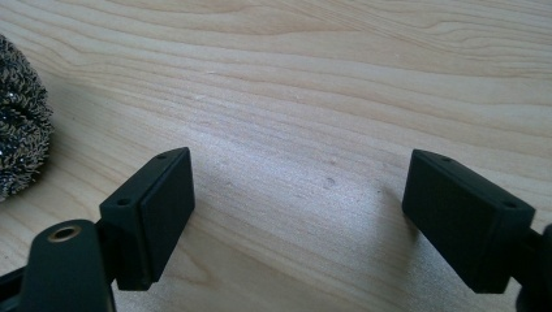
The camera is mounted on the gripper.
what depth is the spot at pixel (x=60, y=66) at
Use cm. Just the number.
13.2
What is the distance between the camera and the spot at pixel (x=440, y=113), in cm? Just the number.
12.1
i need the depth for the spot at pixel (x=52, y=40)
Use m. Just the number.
0.140
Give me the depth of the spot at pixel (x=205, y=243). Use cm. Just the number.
9.5
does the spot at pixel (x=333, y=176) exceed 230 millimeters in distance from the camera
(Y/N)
N
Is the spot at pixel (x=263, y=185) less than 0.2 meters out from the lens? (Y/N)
Y
